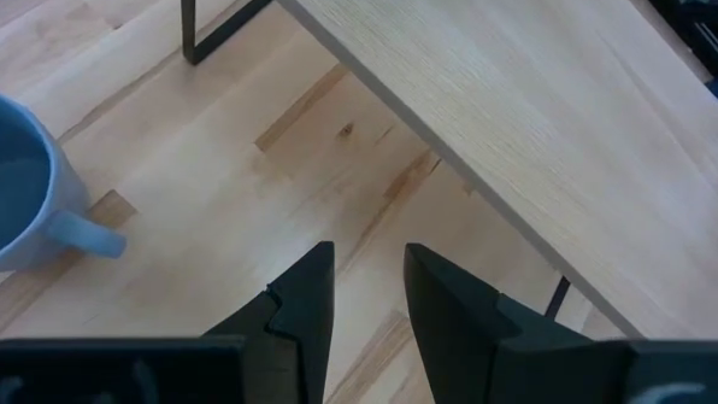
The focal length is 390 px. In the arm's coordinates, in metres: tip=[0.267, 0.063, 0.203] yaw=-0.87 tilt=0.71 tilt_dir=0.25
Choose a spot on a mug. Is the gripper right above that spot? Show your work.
Mug: at (17, 197)
Spot straight below the gripper: (253, 287)
Gap right in the picture ≈ -0.160 m
Gap up in the picture ≈ 0.055 m
Picture right, in the arm's axes = (cos(yaw), sin(yaw)) = (cos(-0.87), sin(-0.87)) = (0.645, -0.764)
Picture up, in the arm's axes = (-sin(yaw), cos(yaw)) = (0.764, 0.645)
Move = gap right · picture right + gap up · picture up = -0.160 · (0.645, -0.764) + 0.055 · (0.764, 0.645) = (-0.061, 0.158) m
Goal = tip + move = (0.267, 0.063) + (-0.061, 0.158) = (0.206, 0.221) m
Distance to move = √((-0.061)² + 0.158²) = 0.169 m
Lined up (within 0.02 m)? 0.169 ≥ 0.02, so no
